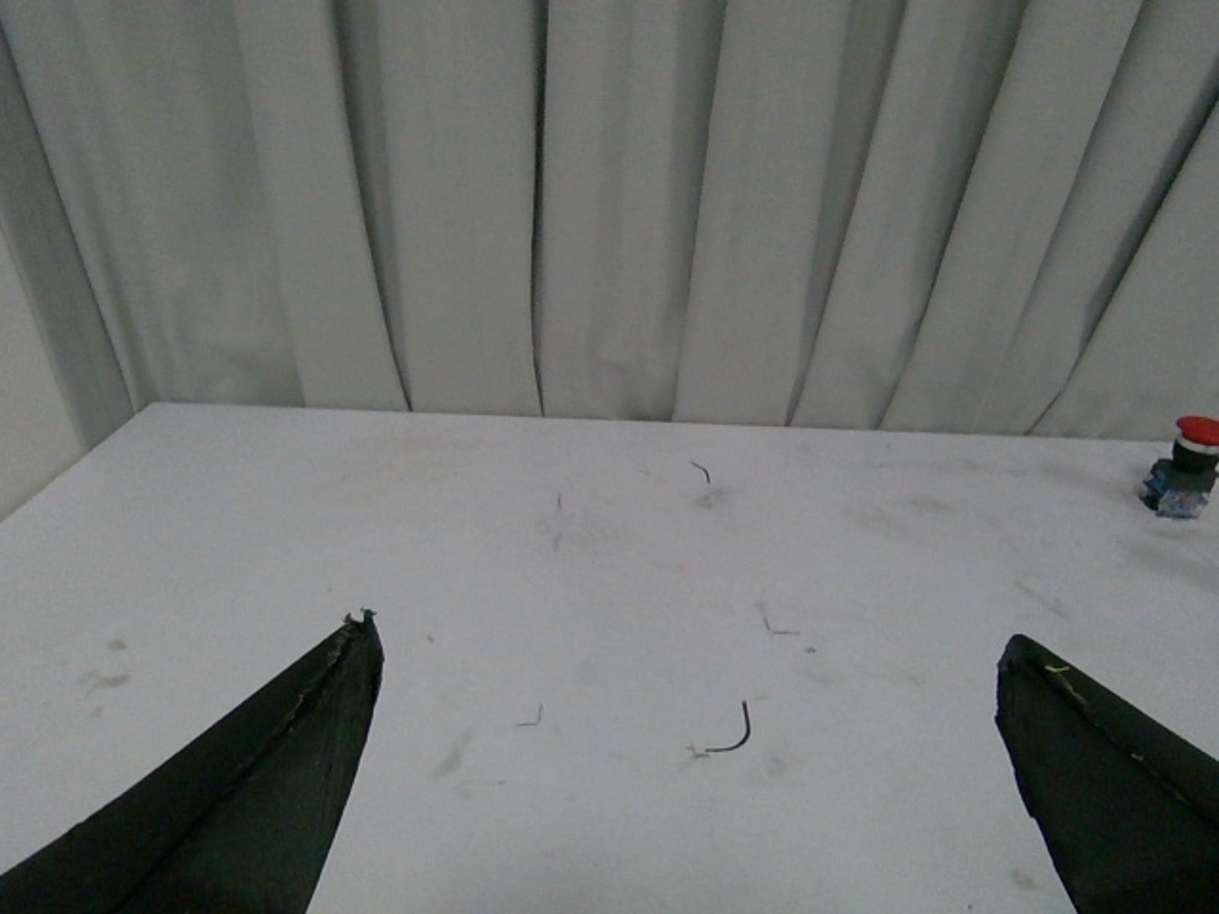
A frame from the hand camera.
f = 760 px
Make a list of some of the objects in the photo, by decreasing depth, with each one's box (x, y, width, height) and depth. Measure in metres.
gray curtain: [0, 0, 1219, 444], 0.577 m
red emergency stop button: [1177, 415, 42, 34], 0.577 m

